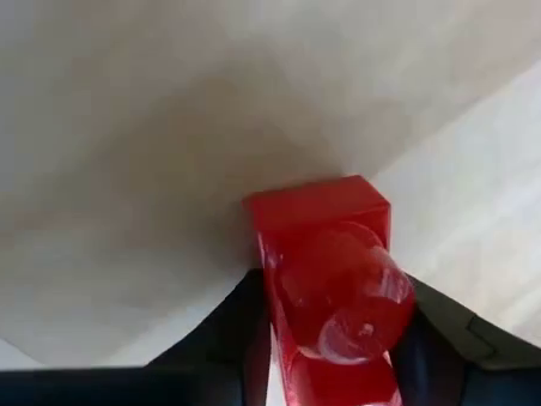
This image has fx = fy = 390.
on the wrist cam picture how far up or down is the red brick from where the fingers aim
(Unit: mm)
Up 20 millimeters.
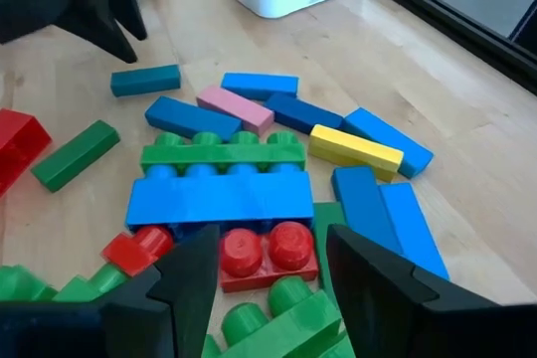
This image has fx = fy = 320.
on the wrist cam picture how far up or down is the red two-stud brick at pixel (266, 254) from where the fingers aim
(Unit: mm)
Down 61 millimeters.
